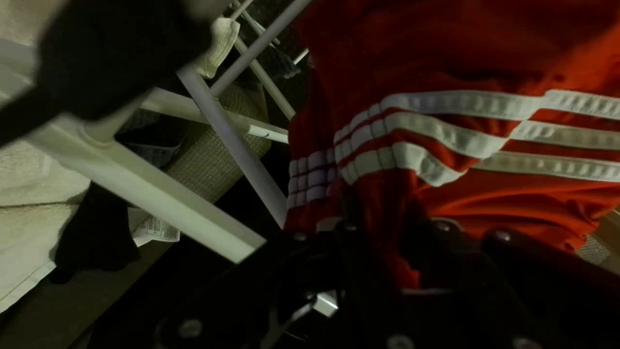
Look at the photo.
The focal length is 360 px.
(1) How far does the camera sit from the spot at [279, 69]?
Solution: 66.3 cm
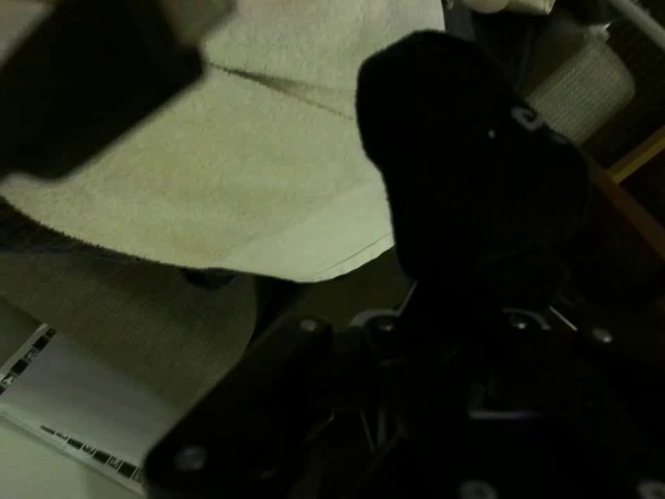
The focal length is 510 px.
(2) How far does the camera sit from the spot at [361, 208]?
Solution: 51.7 cm
